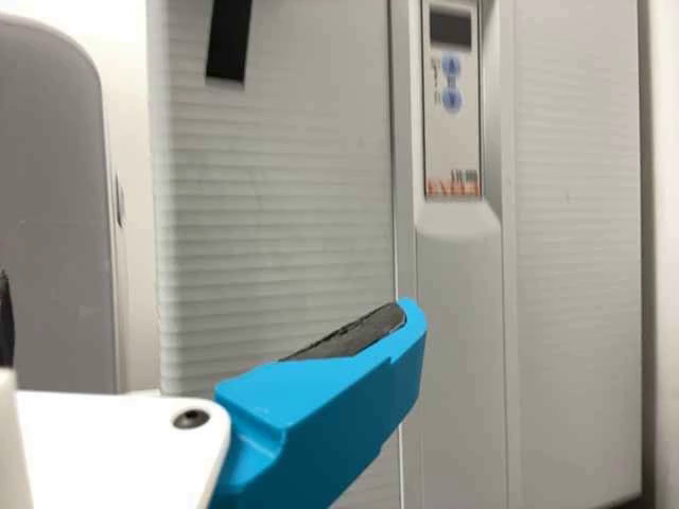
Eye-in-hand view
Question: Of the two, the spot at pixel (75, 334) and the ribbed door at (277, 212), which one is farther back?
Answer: The spot at pixel (75, 334) is the farther one.

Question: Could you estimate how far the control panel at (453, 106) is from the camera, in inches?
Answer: About 10.8 in.

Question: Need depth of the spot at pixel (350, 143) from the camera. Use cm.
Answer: Close to 24.9 cm.

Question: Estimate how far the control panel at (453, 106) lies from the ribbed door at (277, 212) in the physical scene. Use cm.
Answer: Roughly 12.1 cm.

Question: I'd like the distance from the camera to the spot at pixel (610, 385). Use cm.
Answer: 32.8 cm or so.

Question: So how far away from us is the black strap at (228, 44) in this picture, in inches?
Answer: 9.0 in, roughly.

